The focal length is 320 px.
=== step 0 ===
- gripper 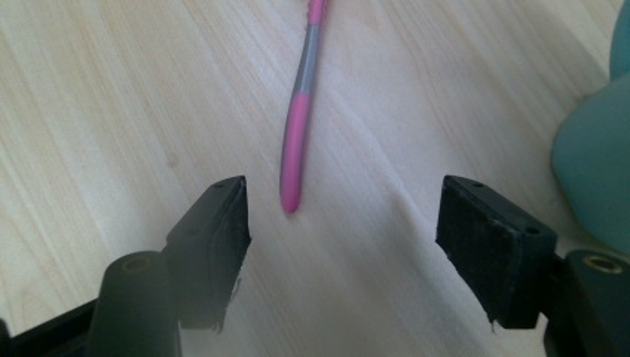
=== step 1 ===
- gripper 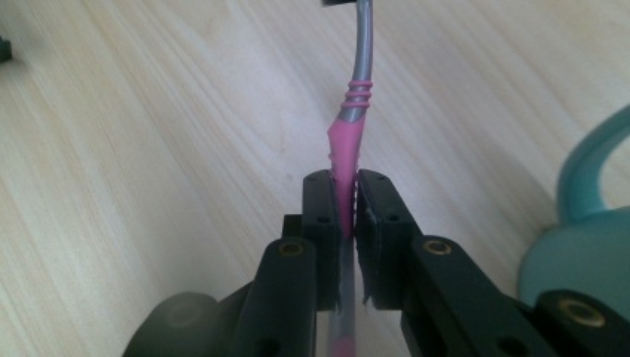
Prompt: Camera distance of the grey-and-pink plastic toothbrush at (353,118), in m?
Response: approximately 0.093 meters

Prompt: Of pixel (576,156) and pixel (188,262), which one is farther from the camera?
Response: pixel (188,262)

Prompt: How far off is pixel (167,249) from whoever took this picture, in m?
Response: approximately 0.159 meters

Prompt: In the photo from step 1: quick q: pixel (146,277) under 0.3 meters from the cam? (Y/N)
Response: Y

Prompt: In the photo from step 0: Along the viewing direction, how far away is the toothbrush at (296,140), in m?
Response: approximately 0.135 meters

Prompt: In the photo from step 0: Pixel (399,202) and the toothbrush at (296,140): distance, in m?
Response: approximately 0.050 meters

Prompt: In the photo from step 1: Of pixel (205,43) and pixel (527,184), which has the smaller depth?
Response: pixel (527,184)

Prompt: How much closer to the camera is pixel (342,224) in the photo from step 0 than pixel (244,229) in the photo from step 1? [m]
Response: 0.023 meters

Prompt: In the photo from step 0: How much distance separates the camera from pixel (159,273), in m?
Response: approximately 0.062 meters

